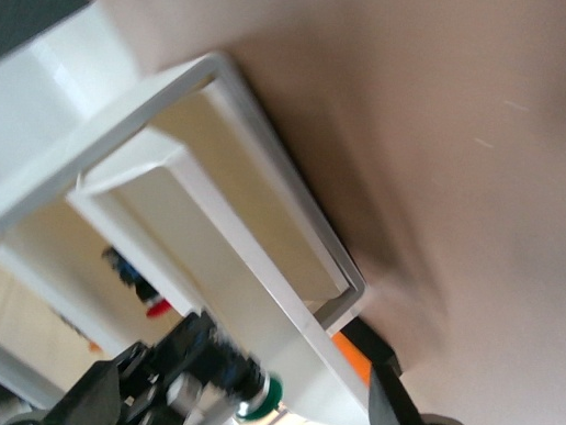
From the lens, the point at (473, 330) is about 29 cm away.
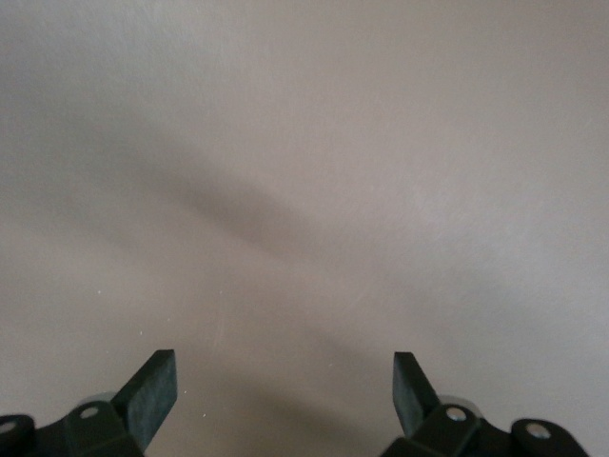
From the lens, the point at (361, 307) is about 27 cm away.
